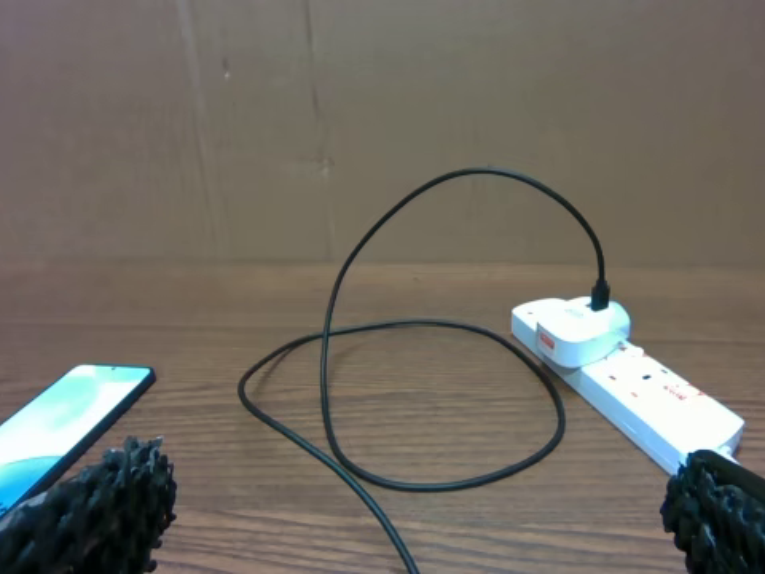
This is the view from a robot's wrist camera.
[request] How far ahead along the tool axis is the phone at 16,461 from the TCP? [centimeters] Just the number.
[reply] 18.6
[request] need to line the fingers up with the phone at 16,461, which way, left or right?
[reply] left
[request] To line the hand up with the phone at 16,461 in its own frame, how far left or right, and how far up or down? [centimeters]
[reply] left by 27.6; down by 17.6
